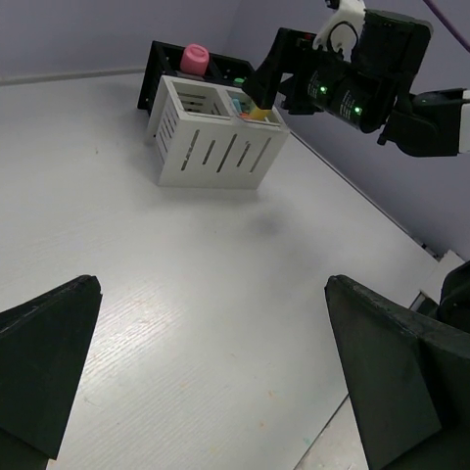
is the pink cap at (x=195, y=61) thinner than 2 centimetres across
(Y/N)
N
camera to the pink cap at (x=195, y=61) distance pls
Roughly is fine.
60 centimetres
